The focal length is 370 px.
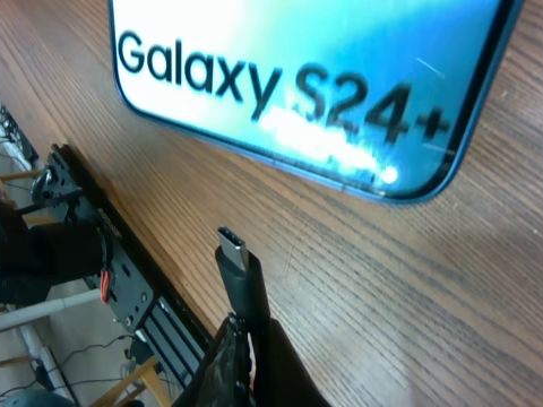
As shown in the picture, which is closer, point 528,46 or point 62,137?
point 528,46

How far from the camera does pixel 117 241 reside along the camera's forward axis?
1.259ft

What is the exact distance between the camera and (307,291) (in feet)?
0.964

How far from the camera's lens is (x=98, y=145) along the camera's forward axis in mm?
434

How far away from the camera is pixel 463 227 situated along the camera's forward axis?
9.08 inches

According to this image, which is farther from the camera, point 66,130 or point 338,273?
point 66,130

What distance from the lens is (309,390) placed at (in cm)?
6.0

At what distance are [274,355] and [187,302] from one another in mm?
319

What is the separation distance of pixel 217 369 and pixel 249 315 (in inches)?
0.85

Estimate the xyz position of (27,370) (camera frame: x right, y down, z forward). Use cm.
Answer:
(-154.9, 106.0, 226.9)

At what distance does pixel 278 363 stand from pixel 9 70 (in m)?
0.666

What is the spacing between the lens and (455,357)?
0.787 feet

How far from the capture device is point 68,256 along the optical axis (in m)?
0.347

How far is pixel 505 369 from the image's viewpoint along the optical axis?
0.739 ft

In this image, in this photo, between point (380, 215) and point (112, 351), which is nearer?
point (380, 215)

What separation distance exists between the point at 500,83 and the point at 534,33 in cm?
2.9

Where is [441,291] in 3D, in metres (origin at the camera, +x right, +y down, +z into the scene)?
(0.110, 0.057, 0.241)
